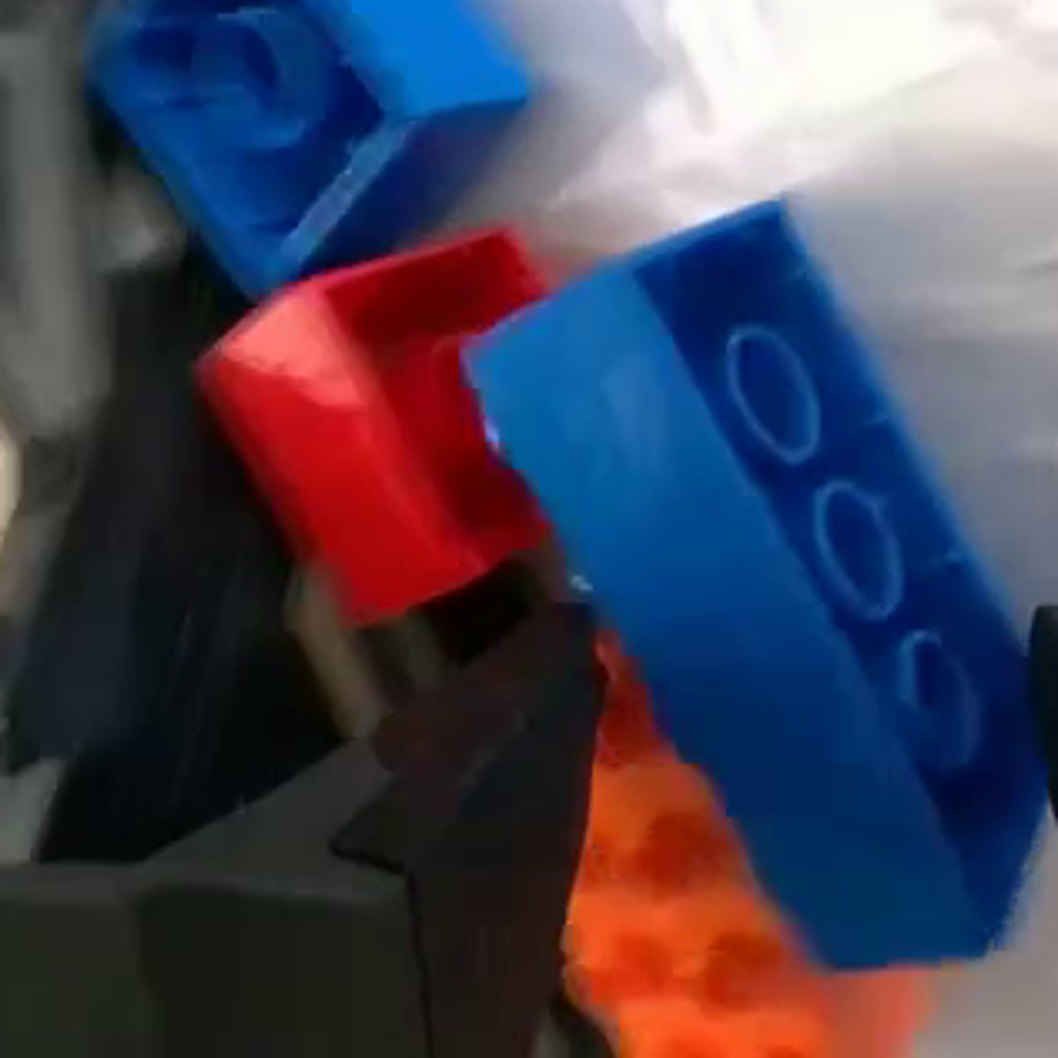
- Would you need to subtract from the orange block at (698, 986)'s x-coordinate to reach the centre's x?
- yes
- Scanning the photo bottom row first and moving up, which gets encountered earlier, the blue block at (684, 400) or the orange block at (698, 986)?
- the orange block
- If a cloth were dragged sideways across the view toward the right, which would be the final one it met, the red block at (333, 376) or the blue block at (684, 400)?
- the blue block
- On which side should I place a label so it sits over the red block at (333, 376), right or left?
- left
